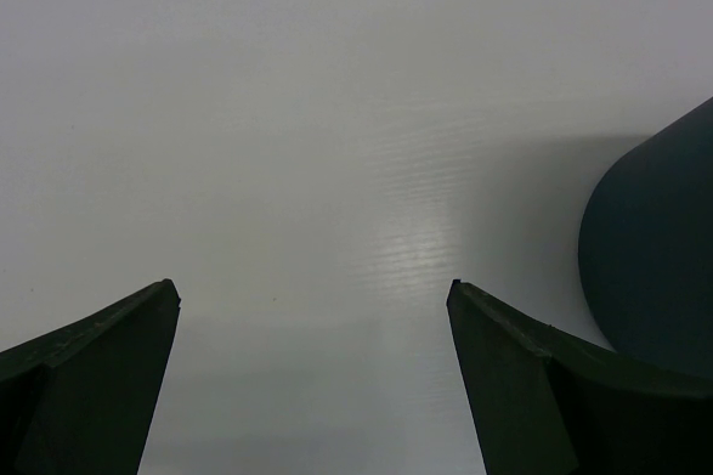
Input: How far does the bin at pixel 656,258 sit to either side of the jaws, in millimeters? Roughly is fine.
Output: right 156
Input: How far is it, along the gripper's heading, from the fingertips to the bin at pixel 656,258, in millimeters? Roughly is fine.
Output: 48
